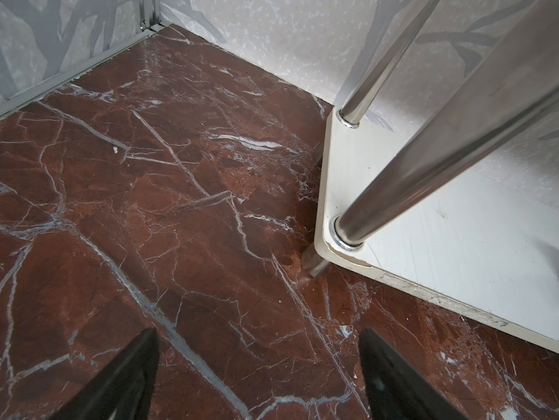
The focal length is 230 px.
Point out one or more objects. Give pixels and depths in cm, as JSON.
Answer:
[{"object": "white two-tier rack", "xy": [452, 246], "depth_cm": 23.5}, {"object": "red-brown veined marble floor", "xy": [144, 217], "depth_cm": 20.5}]

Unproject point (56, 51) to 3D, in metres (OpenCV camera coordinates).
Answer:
(-0.311, -0.207, 0.300)

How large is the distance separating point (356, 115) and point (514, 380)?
307 mm

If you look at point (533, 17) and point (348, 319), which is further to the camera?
point (348, 319)

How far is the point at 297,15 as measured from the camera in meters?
0.392

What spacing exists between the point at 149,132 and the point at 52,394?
226mm

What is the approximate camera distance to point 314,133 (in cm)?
37.2

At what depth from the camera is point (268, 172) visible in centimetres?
29.0

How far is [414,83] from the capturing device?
0.429 metres

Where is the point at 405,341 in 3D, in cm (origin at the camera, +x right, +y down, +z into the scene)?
(12.0, 11.8, 23.9)

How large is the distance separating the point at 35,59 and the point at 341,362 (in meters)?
0.485

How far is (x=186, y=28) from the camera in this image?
1.423ft

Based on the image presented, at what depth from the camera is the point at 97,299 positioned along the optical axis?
0.161m

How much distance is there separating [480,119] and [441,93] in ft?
1.347

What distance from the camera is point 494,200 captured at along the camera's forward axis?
31.4cm

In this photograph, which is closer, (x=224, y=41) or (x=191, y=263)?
(x=191, y=263)

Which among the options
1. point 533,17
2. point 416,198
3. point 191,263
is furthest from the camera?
point 191,263

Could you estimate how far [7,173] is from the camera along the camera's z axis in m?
0.179
